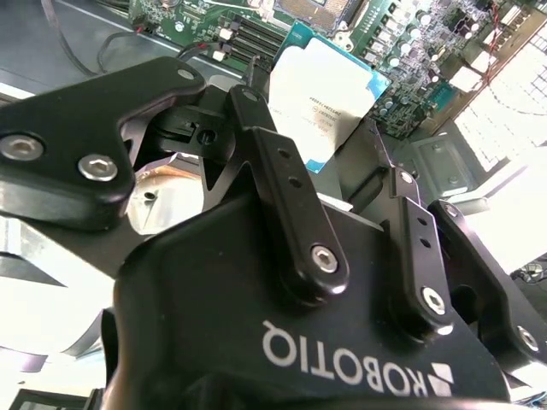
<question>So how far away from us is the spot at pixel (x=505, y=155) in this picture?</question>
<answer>26.0 cm</answer>
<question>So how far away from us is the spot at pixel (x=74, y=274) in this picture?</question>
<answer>6.3 cm</answer>
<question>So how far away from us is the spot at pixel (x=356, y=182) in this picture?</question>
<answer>12.7 cm</answer>
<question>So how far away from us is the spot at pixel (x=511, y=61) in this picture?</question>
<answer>27.9 cm</answer>
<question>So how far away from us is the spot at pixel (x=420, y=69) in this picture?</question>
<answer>32.2 cm</answer>
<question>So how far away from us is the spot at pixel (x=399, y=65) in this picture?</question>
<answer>31.9 cm</answer>
